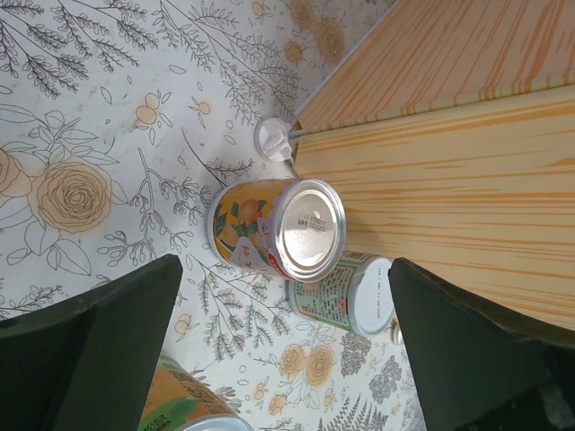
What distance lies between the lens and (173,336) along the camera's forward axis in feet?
0.767

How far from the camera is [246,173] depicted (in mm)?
270

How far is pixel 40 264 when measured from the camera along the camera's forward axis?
18.1 cm

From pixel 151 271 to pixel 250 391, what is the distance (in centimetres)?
20.0

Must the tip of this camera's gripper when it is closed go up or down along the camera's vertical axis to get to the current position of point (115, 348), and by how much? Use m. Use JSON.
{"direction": "down", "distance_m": 0.018}

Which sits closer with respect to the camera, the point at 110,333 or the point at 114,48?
the point at 110,333

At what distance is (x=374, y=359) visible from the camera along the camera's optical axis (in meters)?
0.408

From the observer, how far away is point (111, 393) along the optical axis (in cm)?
9.6

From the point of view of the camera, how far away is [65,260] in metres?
0.188

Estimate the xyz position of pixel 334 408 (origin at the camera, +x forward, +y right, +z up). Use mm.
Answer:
(361, 47, -196)

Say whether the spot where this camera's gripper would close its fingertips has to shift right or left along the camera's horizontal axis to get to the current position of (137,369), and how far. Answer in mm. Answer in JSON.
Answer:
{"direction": "left", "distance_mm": 45}

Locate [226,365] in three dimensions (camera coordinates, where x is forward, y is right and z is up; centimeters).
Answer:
(26.5, -4.8, -11.0)

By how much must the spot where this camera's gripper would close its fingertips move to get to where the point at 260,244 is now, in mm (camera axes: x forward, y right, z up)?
(58, -13, 4)

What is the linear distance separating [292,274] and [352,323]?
8.5cm

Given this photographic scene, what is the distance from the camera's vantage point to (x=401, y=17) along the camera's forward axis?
0.346m

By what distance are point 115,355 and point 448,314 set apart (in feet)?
0.306

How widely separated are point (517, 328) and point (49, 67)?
228 mm

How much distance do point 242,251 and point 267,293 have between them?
7.5 centimetres

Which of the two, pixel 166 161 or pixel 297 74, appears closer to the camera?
pixel 166 161

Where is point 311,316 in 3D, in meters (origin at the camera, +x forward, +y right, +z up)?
(0.294, 0.018, -0.081)

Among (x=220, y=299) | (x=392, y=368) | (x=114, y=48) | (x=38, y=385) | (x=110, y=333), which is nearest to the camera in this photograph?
(x=38, y=385)

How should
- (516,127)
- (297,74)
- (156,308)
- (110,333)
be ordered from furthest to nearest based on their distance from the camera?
(297,74) → (516,127) → (156,308) → (110,333)

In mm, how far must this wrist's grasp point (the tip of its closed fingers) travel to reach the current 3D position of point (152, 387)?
93

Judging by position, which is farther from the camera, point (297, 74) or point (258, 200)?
point (297, 74)

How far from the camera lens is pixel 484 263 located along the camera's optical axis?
0.257m

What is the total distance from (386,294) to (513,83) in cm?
18.0

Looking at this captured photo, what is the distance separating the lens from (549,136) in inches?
6.49
